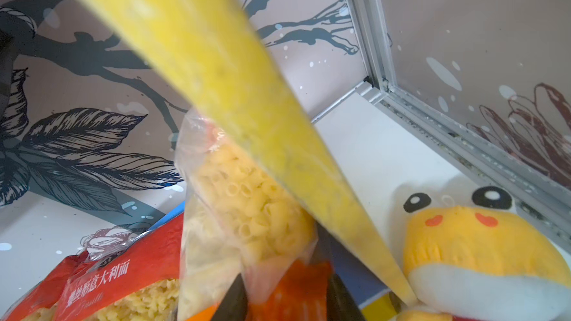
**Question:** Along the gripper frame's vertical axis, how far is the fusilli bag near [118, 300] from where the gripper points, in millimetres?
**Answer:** 94 millimetres down

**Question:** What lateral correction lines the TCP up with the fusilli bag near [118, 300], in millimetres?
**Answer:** 141 millimetres left

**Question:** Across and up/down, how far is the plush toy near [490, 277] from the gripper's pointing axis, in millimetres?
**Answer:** 152 millimetres right, then 58 millimetres down

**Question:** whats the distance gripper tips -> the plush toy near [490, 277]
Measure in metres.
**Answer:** 0.168 metres

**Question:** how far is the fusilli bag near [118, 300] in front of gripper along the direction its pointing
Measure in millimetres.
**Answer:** 53 millimetres

